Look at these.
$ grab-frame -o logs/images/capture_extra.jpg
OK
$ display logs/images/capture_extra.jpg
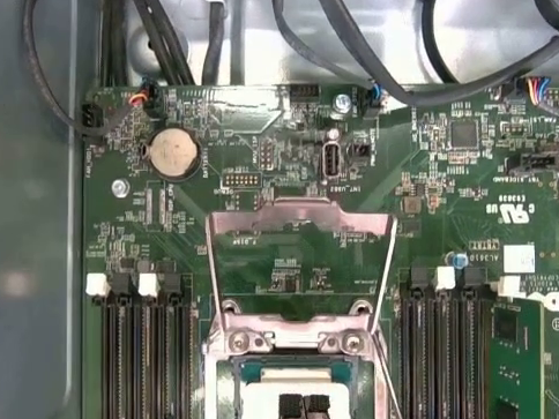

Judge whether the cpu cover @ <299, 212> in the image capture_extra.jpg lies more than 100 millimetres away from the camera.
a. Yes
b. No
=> a
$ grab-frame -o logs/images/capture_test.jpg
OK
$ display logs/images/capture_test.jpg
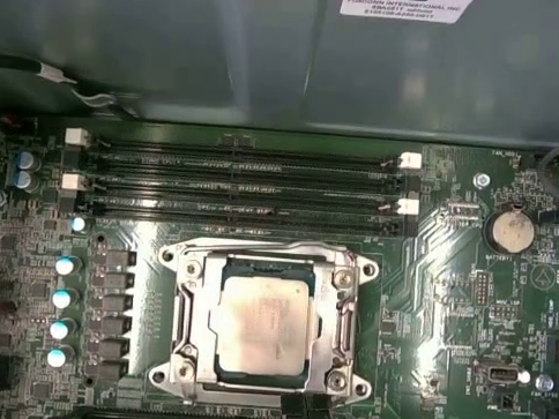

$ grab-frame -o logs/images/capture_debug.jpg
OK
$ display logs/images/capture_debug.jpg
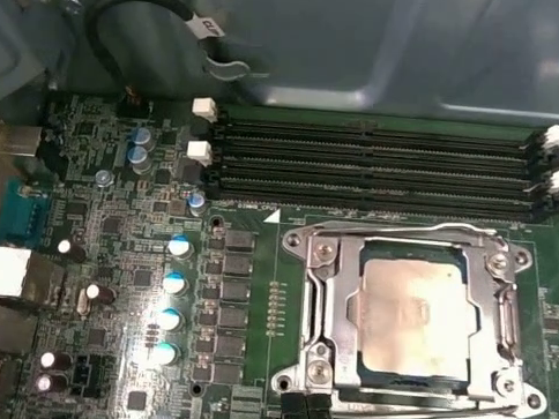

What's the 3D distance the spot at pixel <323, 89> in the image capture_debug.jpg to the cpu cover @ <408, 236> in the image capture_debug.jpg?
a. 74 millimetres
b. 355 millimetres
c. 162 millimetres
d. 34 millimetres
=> a
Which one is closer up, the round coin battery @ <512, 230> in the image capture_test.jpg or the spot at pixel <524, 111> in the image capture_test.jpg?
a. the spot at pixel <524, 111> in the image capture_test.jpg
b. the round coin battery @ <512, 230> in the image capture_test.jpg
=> a
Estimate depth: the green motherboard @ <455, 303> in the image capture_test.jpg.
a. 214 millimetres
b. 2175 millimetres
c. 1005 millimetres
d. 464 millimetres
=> a
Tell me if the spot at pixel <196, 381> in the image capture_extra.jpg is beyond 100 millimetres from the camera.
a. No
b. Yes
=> b
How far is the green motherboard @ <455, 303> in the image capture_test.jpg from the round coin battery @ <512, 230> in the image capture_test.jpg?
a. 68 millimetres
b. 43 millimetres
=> b
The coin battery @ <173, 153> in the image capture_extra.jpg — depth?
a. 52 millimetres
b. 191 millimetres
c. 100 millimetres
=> b
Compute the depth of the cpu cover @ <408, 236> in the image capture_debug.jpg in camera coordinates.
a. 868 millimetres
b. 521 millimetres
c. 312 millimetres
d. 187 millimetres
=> d
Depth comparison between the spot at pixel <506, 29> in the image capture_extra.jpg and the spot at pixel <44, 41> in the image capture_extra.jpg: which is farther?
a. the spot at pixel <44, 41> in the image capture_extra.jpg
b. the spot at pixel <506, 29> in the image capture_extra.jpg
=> b
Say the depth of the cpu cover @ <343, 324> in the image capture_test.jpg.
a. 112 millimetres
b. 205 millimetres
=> b
